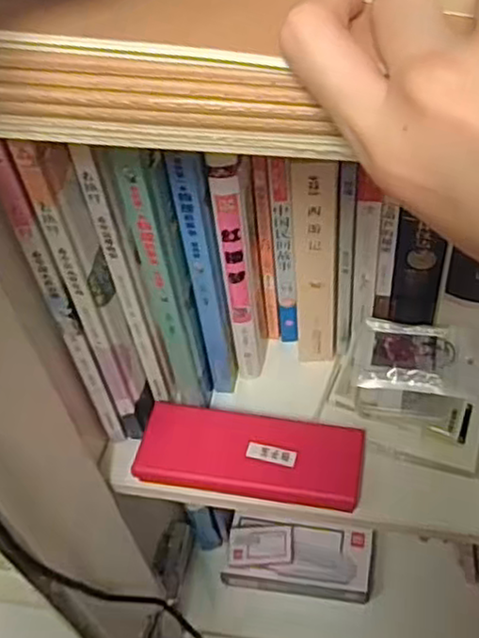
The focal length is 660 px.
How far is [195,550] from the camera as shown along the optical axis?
2.981ft

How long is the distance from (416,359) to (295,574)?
1.289ft

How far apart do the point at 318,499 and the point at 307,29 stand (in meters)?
0.403

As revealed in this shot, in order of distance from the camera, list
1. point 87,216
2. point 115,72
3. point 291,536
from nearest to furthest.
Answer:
point 115,72 → point 87,216 → point 291,536

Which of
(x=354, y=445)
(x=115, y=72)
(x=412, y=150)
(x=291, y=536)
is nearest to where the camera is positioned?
(x=412, y=150)

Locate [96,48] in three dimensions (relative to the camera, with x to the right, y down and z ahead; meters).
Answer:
(-0.041, -0.077, 0.188)

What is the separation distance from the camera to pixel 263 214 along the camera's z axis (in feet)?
1.578

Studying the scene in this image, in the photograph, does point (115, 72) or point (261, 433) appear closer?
point (115, 72)

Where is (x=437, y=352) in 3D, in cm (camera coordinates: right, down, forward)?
(15.4, 2.5, 51.6)

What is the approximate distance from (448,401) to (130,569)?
0.290m

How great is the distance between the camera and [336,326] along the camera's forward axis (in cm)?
56.2

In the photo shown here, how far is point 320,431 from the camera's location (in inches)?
20.57

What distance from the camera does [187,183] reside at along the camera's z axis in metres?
0.394

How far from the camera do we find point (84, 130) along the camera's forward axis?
0.210m

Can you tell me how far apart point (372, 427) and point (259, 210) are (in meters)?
0.199

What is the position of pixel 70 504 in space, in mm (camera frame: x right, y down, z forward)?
(-106, 115, 506)

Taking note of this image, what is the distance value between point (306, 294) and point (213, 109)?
32.9 cm

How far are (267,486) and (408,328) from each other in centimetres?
15.6

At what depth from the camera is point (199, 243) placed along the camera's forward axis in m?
0.437

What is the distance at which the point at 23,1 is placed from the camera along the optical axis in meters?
0.206

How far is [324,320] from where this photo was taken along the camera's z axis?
0.543 m

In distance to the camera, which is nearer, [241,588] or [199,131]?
[199,131]

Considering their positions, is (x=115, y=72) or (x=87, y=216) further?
(x=87, y=216)
